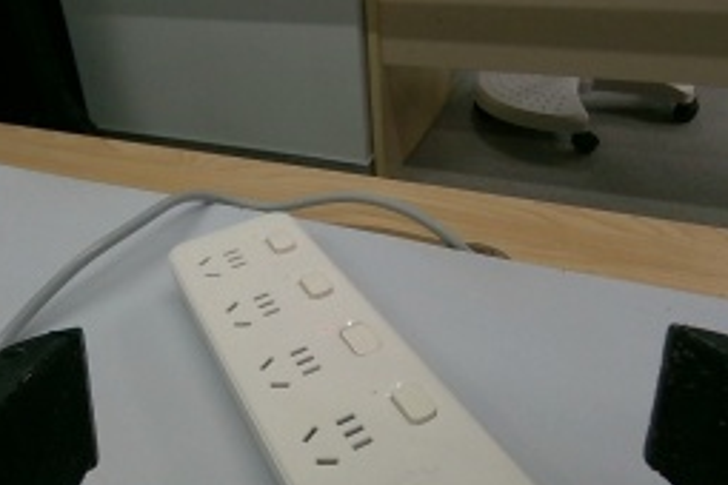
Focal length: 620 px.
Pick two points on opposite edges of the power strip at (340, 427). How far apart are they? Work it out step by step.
True size ≈ 6.9 cm
Opposite edges: (272, 463), (435, 379)
Apparent size = √((435 - 272)² + (463 - 379)²) = 183 px
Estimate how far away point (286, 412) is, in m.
0.23
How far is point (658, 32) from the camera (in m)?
1.18
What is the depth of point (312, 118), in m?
1.56
